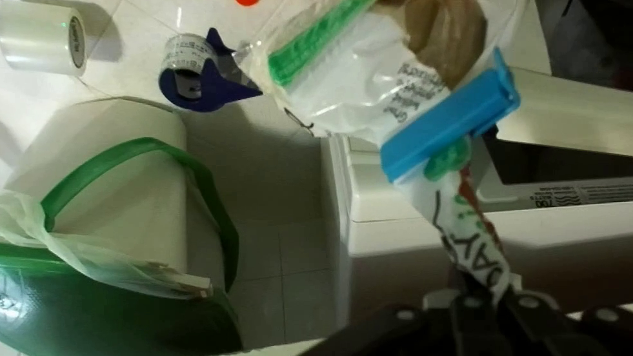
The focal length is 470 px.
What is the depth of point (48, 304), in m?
0.388
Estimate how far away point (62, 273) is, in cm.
36.1
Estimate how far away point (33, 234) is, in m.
0.344
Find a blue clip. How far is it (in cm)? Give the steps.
Pixel: (482, 102)
Endpoints: (387, 179), (511, 74)
Apparent size = sqrt((511 - 387)**2 + (179 - 74)**2) = 162 px
Physical size ~ 4.5 cm
Depth = focal length * physical size / apparent size = 470 * 4.5 / 162 = 13.1 cm
